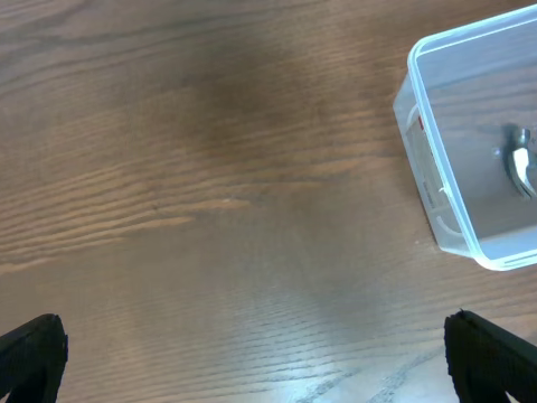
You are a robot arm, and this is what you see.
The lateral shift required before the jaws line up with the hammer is 25.2 centimetres right.
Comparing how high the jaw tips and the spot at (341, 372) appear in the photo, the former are higher.
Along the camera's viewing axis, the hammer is 35.7 centimetres out.
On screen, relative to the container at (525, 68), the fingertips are lower.
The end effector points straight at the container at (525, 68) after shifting 26.5 centimetres right and 3.2 centimetres up.
